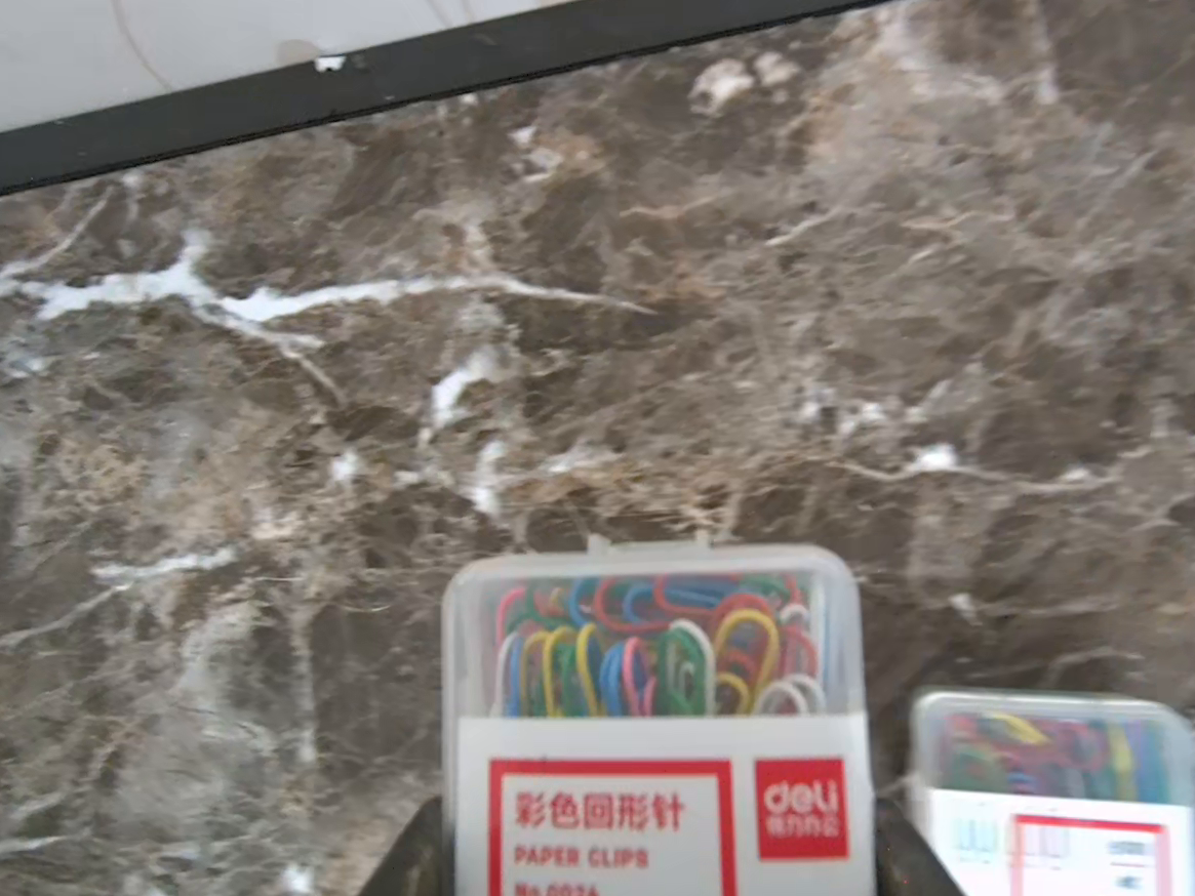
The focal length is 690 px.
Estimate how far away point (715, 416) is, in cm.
17.9
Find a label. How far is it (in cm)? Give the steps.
Location: (661, 848)
Edges: (454, 893), (874, 889)
Apparent span = sqrt((874 - 454)^2 + (893 - 889)^2) = 420 px
True span: about 4.7 cm
Depth = focal length * true span / apparent span = 690 * 4.7 / 420 = 7.7 cm
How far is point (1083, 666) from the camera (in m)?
0.160
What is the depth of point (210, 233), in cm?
20.9
